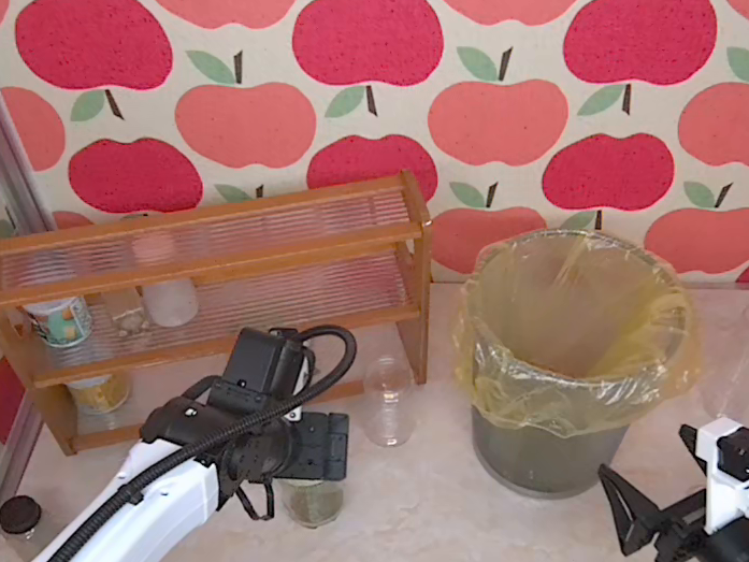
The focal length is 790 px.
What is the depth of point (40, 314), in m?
0.920
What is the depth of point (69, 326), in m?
0.937
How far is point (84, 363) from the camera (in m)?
0.950
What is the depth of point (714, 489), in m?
0.632
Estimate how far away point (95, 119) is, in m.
1.047
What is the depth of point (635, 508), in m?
0.658
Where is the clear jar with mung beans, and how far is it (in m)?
(388, 380), 0.993 m
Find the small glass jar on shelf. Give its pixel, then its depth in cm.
(134, 329), 96.4 cm
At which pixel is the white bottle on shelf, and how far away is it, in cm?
(171, 302), 97.1 cm
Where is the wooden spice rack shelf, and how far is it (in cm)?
(73, 313), 93.0 cm
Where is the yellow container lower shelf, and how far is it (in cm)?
(104, 392), 102.3 cm
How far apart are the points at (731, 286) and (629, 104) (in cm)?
39.1
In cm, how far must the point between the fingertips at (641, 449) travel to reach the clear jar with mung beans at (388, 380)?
35.6
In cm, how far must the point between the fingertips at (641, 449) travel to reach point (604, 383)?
7.7
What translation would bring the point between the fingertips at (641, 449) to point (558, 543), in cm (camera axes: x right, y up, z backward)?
-3.2, -13.9, -22.4
